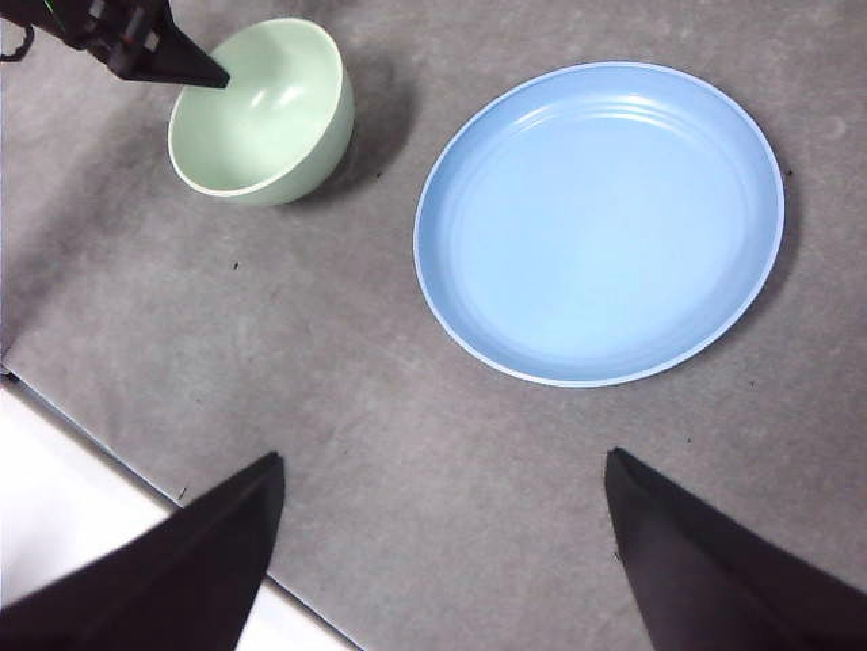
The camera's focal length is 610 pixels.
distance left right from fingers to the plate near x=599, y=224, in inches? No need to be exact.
right: 4 in
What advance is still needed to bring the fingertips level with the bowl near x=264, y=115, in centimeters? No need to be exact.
~38 cm
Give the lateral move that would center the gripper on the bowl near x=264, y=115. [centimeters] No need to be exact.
left: 13 cm
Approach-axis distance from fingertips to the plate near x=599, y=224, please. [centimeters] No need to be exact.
~25 cm
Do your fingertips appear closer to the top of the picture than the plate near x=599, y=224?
no
